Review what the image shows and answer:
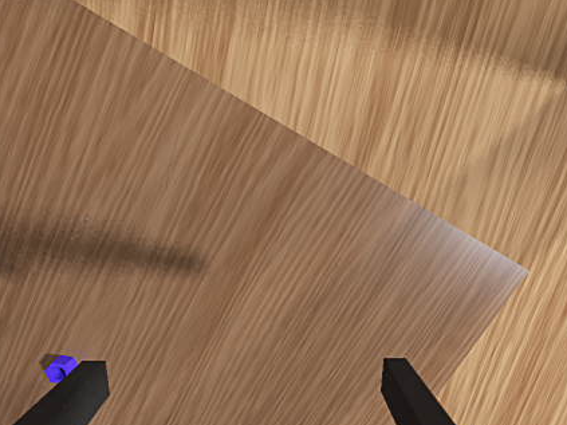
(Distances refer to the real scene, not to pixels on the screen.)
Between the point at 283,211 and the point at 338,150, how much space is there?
1.73 inches

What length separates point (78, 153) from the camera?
0.473 feet

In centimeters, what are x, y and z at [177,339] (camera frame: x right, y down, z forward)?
(-6.4, 7.7, 16.3)

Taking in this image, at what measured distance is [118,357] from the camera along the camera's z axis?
164mm

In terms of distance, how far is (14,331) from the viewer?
0.159m

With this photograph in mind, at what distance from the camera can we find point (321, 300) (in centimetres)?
16.2

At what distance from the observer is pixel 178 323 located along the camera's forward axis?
162 mm

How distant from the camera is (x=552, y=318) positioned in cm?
17.0

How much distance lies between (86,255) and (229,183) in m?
0.090

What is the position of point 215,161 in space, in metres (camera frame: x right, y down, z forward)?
(-0.036, -0.027, 0.147)

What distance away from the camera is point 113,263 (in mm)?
154

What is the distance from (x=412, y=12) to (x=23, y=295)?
0.843 ft

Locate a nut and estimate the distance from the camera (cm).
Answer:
[58,372], 16.2 cm

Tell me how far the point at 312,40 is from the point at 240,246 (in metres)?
0.112

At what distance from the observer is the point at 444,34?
14.1 cm
